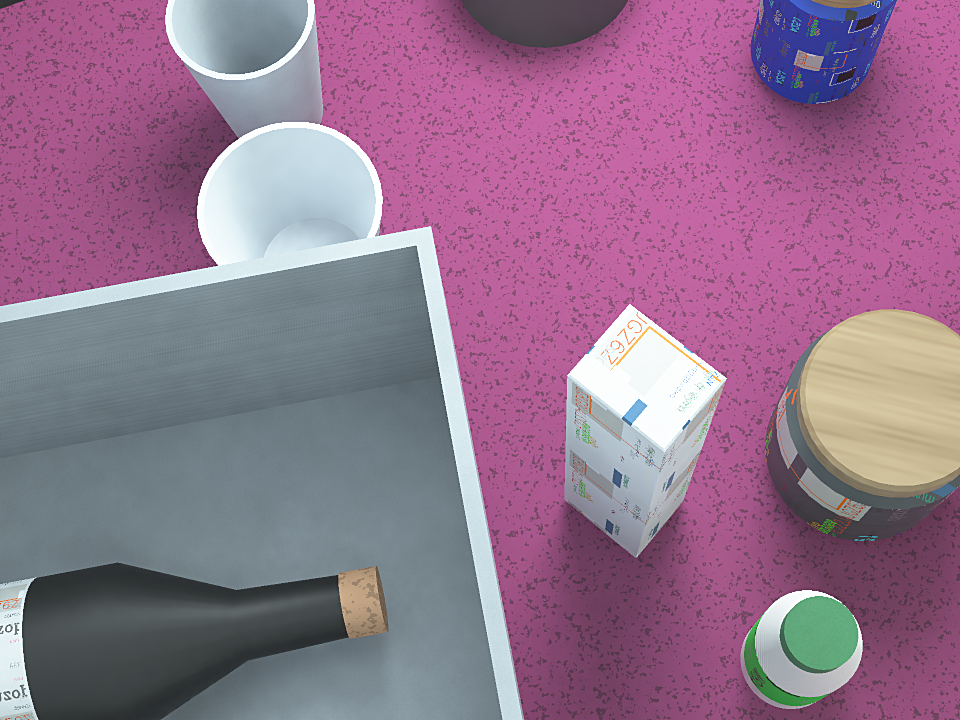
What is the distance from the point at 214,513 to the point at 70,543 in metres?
0.071

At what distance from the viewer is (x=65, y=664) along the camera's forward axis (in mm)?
636

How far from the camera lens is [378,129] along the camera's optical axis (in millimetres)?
795

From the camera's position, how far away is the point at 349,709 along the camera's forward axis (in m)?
0.698

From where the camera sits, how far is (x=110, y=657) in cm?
63.6

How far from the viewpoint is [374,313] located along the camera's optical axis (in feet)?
2.133

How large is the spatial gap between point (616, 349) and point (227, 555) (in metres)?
0.269

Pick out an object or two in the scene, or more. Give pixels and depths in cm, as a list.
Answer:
- cup (287, 193): 75.3 cm
- box (636, 428): 53.2 cm

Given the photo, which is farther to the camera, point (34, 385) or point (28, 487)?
point (28, 487)

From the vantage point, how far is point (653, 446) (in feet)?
1.748

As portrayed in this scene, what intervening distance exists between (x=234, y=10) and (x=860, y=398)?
14.26 inches

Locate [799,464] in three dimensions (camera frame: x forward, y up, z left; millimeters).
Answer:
(660, -46, -141)

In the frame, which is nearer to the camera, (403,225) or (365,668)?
(365,668)

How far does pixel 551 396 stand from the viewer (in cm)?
74.4

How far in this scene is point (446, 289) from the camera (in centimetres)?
76.5

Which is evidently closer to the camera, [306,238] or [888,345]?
[888,345]

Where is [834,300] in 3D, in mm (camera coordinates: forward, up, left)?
(753, 30, -178)

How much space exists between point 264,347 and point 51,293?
169 millimetres
